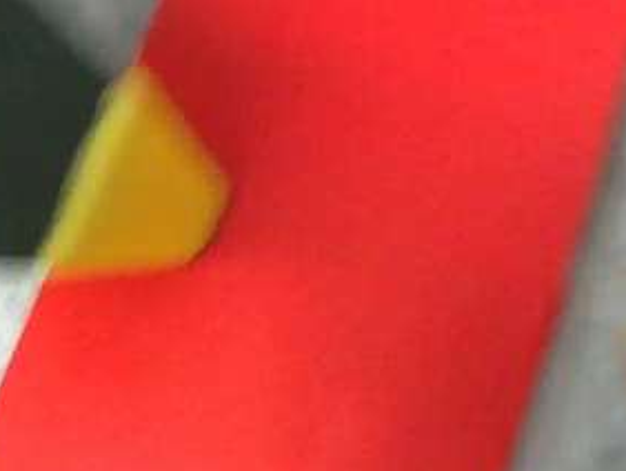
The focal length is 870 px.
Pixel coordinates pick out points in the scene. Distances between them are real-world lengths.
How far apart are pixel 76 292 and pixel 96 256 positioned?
27 millimetres

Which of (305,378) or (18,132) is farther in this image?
(305,378)

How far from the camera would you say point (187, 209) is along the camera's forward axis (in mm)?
163

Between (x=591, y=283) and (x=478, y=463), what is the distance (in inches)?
1.67

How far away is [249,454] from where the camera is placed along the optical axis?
17.1cm

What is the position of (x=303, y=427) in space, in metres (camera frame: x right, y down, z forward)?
(-0.002, 0.037, 0.172)

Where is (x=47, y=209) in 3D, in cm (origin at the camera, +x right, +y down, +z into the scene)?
(-4.3, -0.4, 13.9)

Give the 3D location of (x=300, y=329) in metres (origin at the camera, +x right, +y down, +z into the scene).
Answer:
(-0.003, 0.018, 0.174)

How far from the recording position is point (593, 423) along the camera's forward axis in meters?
0.172

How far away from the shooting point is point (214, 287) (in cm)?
17.4

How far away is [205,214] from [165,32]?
0.041 meters

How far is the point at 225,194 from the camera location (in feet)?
0.575

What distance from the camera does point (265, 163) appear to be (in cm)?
17.6

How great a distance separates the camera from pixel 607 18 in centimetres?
18.3

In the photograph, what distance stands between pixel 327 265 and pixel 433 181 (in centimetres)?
2.8

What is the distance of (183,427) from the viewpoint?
17.1cm

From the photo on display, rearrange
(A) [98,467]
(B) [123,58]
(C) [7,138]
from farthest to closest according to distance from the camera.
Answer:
(B) [123,58], (A) [98,467], (C) [7,138]

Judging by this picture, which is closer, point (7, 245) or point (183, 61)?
point (7, 245)

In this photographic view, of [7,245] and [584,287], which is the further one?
[584,287]

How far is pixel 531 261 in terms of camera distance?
177 millimetres

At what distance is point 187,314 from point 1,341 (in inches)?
2.93

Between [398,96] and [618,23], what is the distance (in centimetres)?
4.9

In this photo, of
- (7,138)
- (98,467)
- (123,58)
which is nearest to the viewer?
(7,138)
